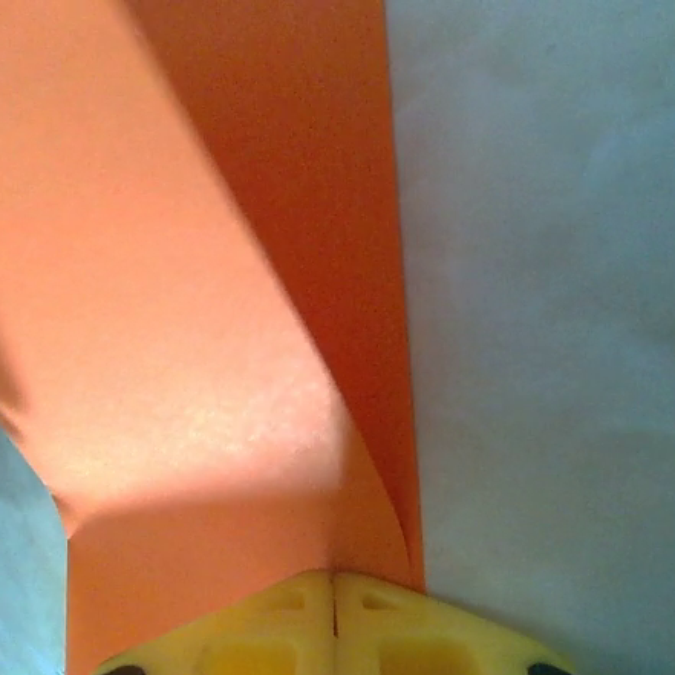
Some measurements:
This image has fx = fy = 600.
You're trying to reach the orange sheet near (110, 195). Move left or right?
a. right
b. left
-> b
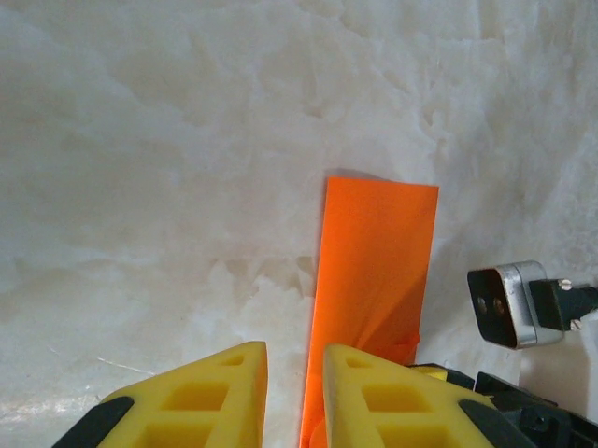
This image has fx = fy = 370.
You're trying to reach the orange sheet near (378, 221). Move left or right?
a. right
b. left
-> a
